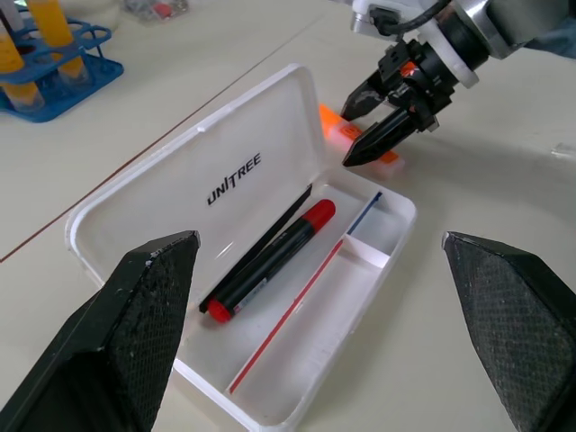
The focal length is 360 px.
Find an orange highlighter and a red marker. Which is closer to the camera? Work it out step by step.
Orange highlighter: at (340, 134), depth ≈ 34.0 cm
Red marker: at (253, 278), depth ≈ 23.3 cm
Comparison: 23.3 < 34.0
Closer: red marker
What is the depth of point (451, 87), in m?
0.283
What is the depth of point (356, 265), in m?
0.260
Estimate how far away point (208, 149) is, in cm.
20.8
